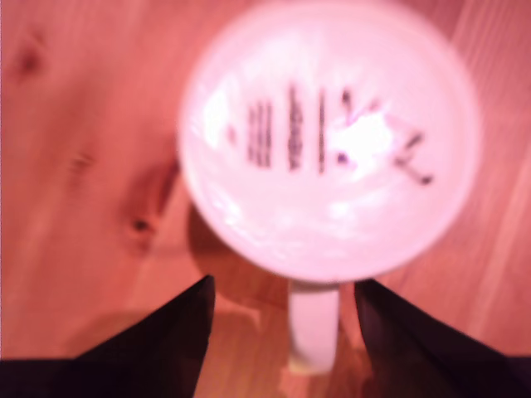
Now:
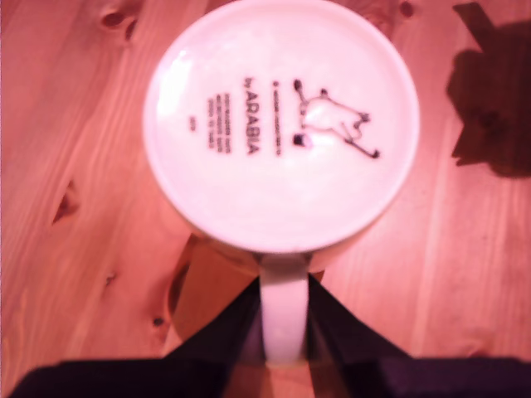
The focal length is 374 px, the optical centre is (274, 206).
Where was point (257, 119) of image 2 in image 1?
moved
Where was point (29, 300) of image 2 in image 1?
out of view
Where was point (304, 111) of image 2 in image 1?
moved
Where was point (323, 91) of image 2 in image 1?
moved
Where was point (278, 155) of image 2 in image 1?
moved
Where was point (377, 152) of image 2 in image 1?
moved
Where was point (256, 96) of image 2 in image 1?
moved
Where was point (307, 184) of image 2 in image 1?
moved
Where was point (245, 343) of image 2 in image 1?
on the gripper
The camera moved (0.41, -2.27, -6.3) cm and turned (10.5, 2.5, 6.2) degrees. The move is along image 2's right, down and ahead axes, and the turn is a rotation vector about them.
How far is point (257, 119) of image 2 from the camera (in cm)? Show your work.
Same point in image 1: it moved, so can't triangulate
Depth by eye ≈ 9.8 cm
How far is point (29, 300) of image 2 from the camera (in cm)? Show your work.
Same point in image 1: out of view, so can't triangulate
Depth by eye ≈ 23.1 cm
